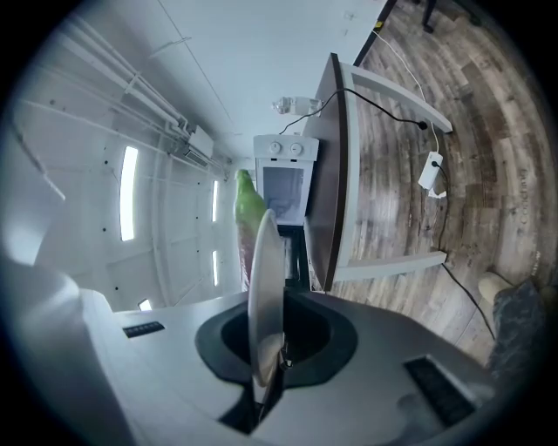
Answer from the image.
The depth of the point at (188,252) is 10.4 ft.
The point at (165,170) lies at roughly 6.9 ft from the camera.
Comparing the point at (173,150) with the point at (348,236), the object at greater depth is the point at (173,150).
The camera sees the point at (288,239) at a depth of 2.1 ft.
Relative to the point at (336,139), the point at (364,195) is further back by 3.2 ft.
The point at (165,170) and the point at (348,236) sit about 10.8 ft from each other.
